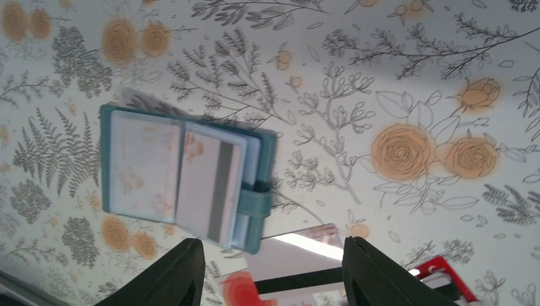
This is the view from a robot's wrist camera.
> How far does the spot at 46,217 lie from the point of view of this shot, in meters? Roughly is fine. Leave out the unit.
0.33
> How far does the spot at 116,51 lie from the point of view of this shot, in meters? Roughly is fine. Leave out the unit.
0.25
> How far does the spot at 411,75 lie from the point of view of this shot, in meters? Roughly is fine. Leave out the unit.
0.18
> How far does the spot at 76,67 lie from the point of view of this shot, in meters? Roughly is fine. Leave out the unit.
0.27
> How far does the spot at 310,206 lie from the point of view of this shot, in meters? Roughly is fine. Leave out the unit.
0.21
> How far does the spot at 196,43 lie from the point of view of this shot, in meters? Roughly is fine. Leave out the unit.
0.22
